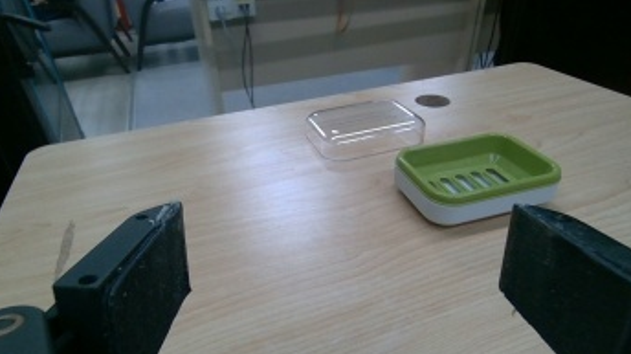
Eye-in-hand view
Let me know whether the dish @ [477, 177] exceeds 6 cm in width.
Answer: Yes
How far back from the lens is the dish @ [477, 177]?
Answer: 0.392 m
